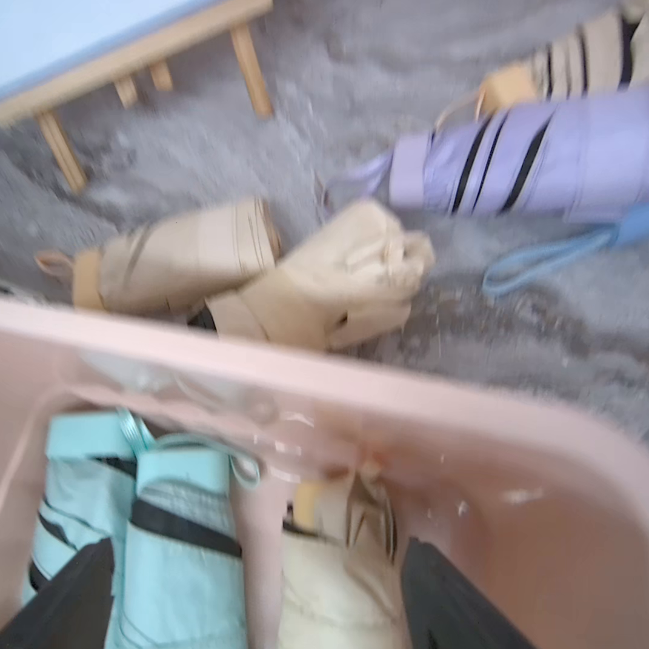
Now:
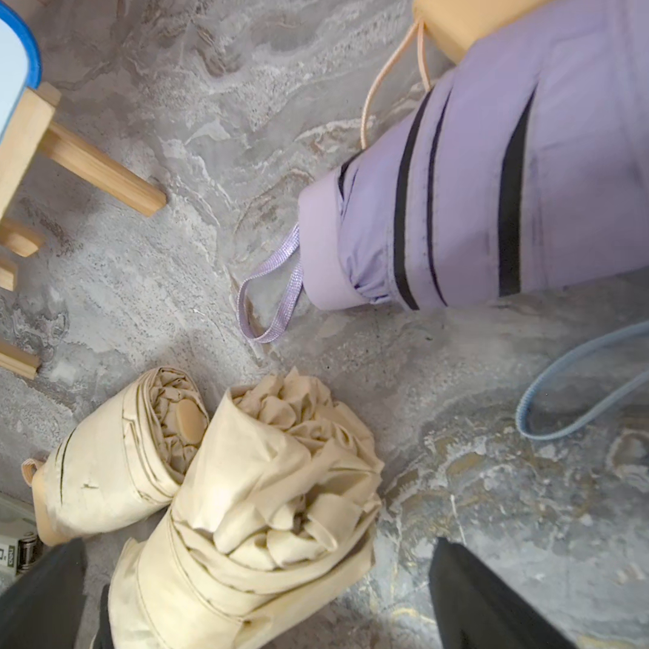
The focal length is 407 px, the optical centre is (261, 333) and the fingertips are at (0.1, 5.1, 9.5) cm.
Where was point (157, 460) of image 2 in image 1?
[267, 245]
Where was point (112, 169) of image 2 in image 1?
[258, 70]
